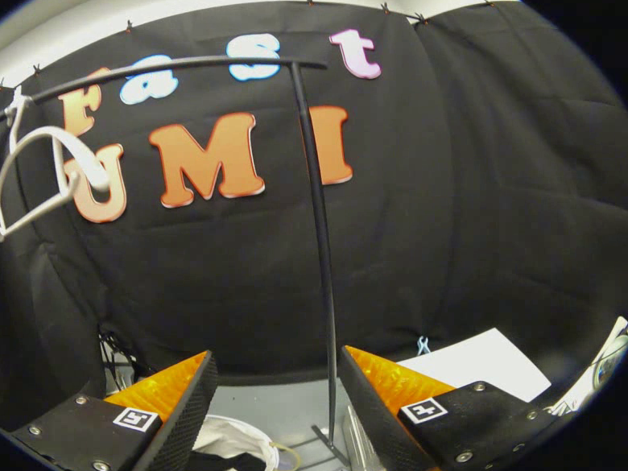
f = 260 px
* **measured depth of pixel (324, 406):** 37.8 inches
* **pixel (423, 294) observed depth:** 46.2 inches
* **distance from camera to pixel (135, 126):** 27.2 inches
